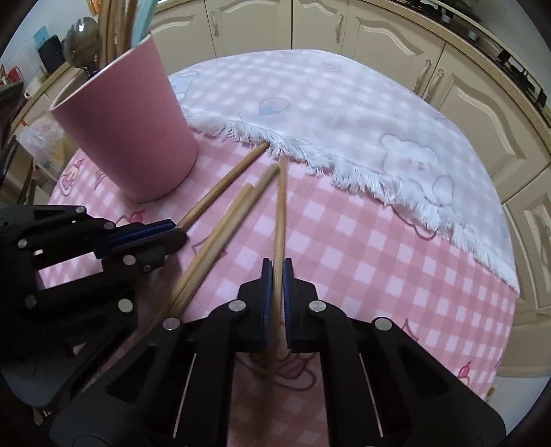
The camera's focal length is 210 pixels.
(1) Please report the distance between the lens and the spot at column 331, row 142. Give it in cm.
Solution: Depth: 16.4 centimetres.
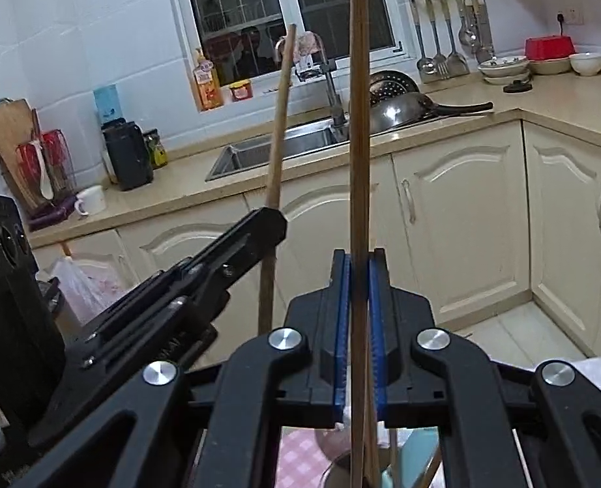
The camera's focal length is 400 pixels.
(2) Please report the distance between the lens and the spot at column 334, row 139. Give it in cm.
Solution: Depth: 134.3 centimetres.
